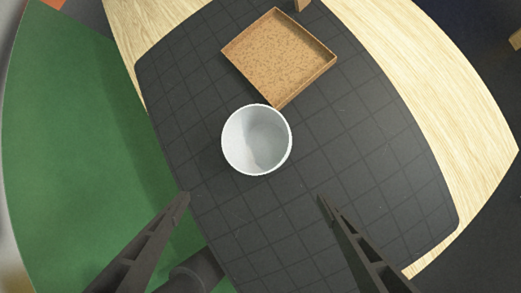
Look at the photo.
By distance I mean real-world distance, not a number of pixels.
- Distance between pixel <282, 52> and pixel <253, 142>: 17.0 cm
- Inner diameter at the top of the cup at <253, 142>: 9.1 cm
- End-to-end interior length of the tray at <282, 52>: 15.5 cm
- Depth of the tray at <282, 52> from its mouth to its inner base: 1.8 cm
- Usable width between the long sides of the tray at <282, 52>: 13.3 cm
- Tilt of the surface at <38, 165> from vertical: 0°
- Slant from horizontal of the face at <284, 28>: 0°
